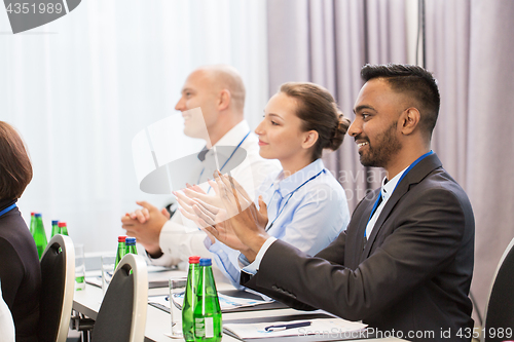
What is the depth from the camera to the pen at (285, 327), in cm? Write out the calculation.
Opposite edges: (264, 329), (311, 323)
Physical size parallel to the image plane: about 12.8 cm
Size in pixels = sqrt((311 - 264)^2 + (329 - 323)^2) = 47 px
Focal length: about 1360 px
Distance = focal length * physical size / size in pixels = 1360 * 12.8 / 47 = 370.4 cm
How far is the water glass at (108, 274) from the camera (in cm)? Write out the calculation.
Opposite edges: (103, 254), (103, 294)
Physical size parallel to the image plane: about 12.1 cm
Size in pixels = 294 - 254 = 40 px
Distance = focal length * physical size / size in pixels = 1360 * 12.1 / 40 = 411.4 cm
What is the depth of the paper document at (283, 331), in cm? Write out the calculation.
Opposite edges: (223, 332), (364, 324)
Physical size parallel to the image plane: about 37.5 cm
Size in pixels = sqrt((364 - 223)^2 + (332 - 324)^2) = 141 px
Distance = focal length * physical size / size in pixels = 1360 * 37.5 / 141 = 361.7 cm
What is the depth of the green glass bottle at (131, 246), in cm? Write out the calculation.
Opposite edges: (131, 237), (131, 253)
Physical size parallel to the image plane: about 4.7 cm
Size in pixels = 253 - 237 = 16 px
Distance = focal length * physical size / size in pixels = 1360 * 4.7 / 16 = 399.5 cm
